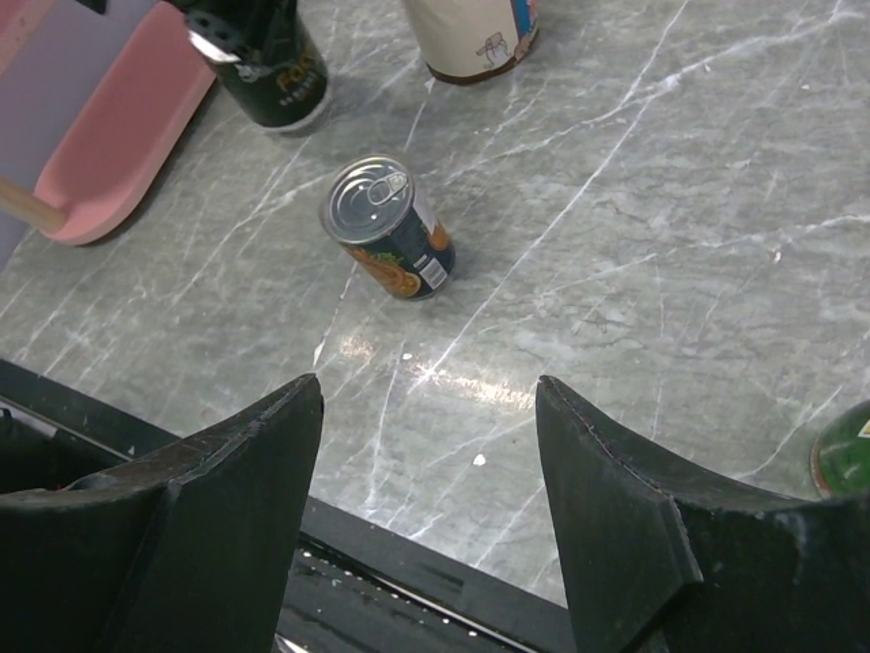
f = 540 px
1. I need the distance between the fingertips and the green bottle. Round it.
Approximately 26 centimetres.
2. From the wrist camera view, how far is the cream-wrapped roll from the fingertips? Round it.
43 centimetres from the fingertips.
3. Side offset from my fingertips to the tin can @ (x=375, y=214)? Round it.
Just about 5 centimetres left.
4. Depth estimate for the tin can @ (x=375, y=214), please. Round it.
Roughly 38 centimetres.
